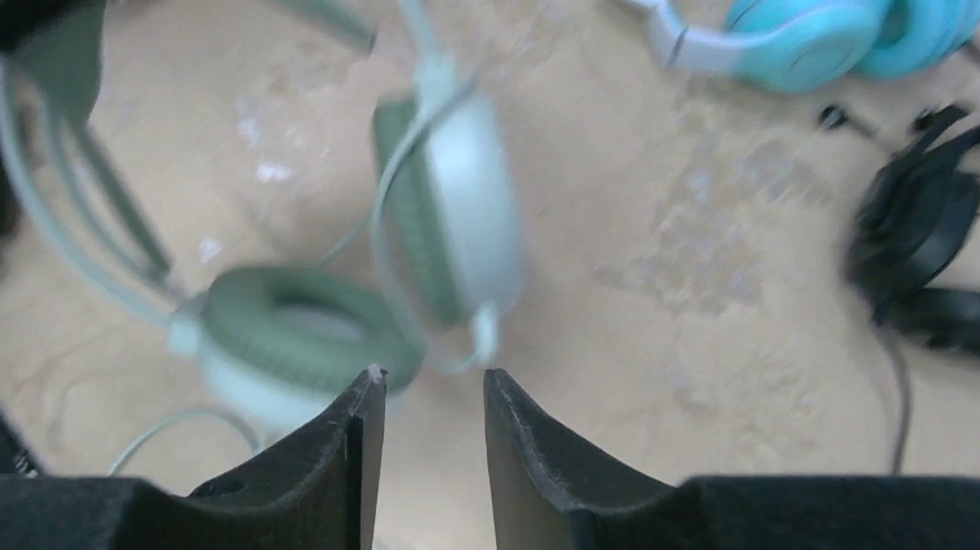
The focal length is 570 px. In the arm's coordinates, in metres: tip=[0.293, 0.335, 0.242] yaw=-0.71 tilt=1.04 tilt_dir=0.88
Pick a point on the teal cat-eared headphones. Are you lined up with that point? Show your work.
Teal cat-eared headphones: pixel (791, 44)
Where the gripper would land if lowered straight down: (452, 393)
Error right in the image ≈ 0.206 m
Error up in the image ≈ 0.205 m
Image right, in the arm's axes = (cos(yaw), sin(yaw)) = (cos(-0.71), sin(-0.71)) = (0.758, -0.652)
Image up, in the arm's axes = (-sin(yaw), cos(yaw)) = (0.652, 0.758)
Move = error right · image right + error up · image up = 0.206 · (0.758, -0.652) + 0.205 · (0.652, 0.758) = (0.290, 0.021) m
New position = tip + move = (0.293, 0.335) + (0.290, 0.021) = (0.583, 0.356) m
Distance to move = √(0.290² + 0.021²) = 0.291 m
Lined up (within 0.02 m)? 0.291 ≥ 0.02, so no
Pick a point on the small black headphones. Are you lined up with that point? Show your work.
Small black headphones: pixel (922, 202)
Where the gripper would land if lowered straight down: (452, 393)
Error right in the image ≈ 0.274 m
Error up in the image ≈ 0.108 m
Image right, in the arm's axes = (cos(yaw), sin(yaw)) = (cos(-0.71), sin(-0.71)) = (0.758, -0.652)
Image up, in the arm's axes = (-sin(yaw), cos(yaw)) = (0.652, 0.758)
Move = error right · image right + error up · image up = 0.274 · (0.758, -0.652) + 0.108 · (0.652, 0.758) = (0.278, -0.097) m
New position = tip + move = (0.293, 0.335) + (0.278, -0.097) = (0.571, 0.238) m
Distance to move = √(0.278² + (-0.097)²) = 0.294 m
Lined up (within 0.02 m)? 0.294 ≥ 0.02, so no
